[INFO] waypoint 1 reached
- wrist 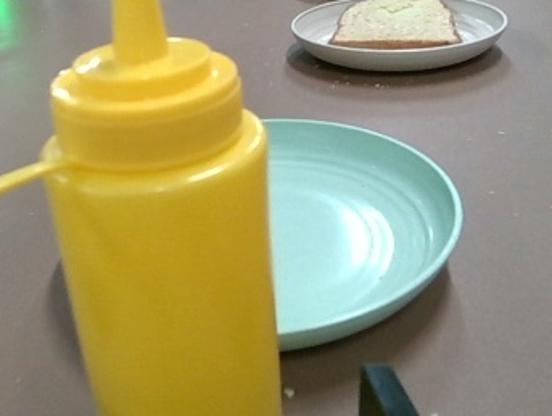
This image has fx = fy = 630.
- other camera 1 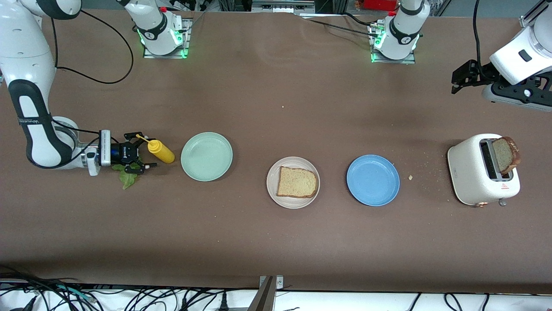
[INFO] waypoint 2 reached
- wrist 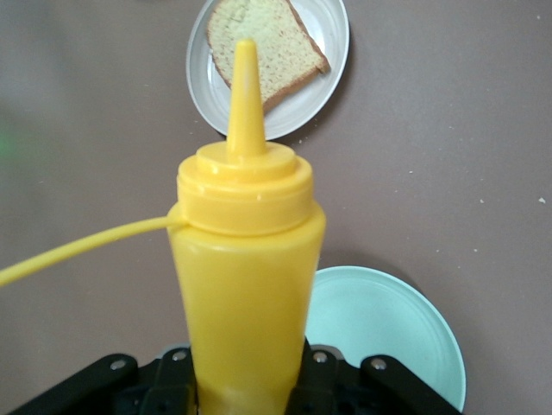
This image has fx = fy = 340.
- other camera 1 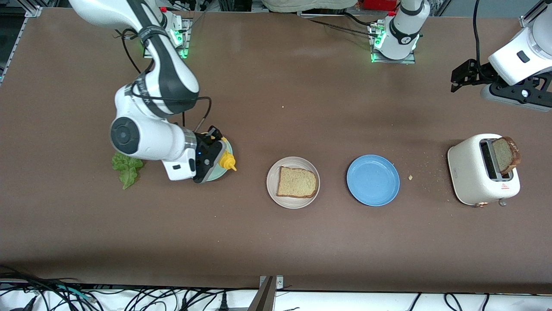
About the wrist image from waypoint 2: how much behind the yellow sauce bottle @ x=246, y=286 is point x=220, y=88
Roughly 32.2 centimetres farther from the camera.
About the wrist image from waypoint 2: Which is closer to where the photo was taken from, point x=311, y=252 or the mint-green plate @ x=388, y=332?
point x=311, y=252
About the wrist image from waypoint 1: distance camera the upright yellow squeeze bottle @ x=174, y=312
It's roughly 12.6 centimetres from the lens.
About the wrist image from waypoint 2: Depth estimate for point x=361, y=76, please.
About 35.2 centimetres from the camera.
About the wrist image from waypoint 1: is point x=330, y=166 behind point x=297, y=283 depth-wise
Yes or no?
Yes
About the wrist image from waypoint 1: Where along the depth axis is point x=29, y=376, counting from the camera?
It's 25.7 centimetres away.
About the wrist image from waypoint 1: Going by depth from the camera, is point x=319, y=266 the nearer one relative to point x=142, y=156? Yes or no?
No
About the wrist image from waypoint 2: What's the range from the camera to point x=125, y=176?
Point x=125, y=176 sits about 48.4 centimetres away.
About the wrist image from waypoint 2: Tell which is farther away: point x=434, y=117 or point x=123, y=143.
I'd go with point x=123, y=143.
